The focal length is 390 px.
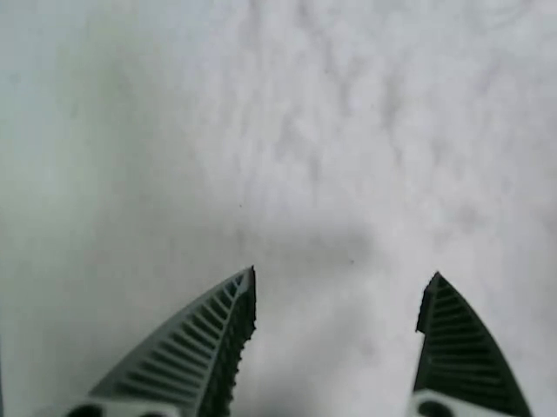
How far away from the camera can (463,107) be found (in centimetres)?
13.4

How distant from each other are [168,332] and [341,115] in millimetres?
92

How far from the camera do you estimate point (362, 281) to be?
0.456 ft

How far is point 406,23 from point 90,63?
12.0 centimetres

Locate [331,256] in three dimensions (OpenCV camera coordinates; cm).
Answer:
(2.2, 1.9, 14.0)

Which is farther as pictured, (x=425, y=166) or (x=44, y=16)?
(x=44, y=16)

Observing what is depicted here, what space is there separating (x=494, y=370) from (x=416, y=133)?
0.078 metres

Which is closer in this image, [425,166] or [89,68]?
[425,166]

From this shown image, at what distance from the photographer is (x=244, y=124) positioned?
0.479 feet

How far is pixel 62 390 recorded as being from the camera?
0.507 ft

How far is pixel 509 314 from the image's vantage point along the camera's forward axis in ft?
0.433

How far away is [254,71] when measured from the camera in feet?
0.478

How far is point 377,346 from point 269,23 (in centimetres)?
12.1

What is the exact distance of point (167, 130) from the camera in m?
0.151

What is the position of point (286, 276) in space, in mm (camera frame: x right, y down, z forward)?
(6, 26, 143)

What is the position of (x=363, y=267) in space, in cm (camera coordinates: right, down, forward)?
(3.3, 2.2, 13.9)

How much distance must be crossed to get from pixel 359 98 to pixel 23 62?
0.135m

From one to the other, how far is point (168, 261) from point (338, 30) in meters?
0.105

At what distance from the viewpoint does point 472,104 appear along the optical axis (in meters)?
0.133

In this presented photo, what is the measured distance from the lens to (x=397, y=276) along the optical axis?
137mm
